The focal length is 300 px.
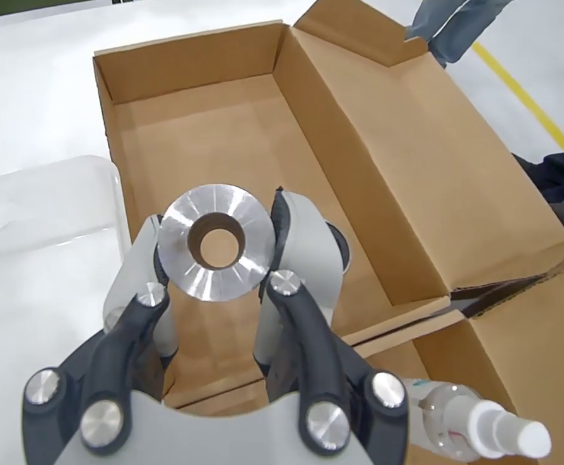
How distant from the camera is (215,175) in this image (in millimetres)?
308

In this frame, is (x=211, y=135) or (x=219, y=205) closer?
(x=219, y=205)

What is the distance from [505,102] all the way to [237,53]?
1678 millimetres

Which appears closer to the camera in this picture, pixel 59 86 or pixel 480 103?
pixel 59 86

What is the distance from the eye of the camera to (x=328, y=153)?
12.65 inches

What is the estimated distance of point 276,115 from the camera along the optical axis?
1.152ft

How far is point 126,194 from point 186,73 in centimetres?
17.3

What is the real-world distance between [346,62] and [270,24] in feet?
0.330

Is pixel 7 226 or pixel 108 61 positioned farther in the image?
pixel 108 61

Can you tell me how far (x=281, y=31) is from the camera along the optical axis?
0.327 meters

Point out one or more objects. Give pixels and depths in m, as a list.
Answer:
- round central bore (220, 246): 0.275 m
- small white spray bottle (467, 426): 0.157 m

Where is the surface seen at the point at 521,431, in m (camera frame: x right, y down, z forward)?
(0.101, 0.084, 0.137)

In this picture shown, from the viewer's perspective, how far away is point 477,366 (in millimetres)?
234

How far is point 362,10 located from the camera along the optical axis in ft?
1.145

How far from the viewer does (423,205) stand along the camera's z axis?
0.895 ft

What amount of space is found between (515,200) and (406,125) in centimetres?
16.9

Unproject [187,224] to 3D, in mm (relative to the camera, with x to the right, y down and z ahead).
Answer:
(-34, -3, 105)

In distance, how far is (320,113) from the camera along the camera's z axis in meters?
0.313
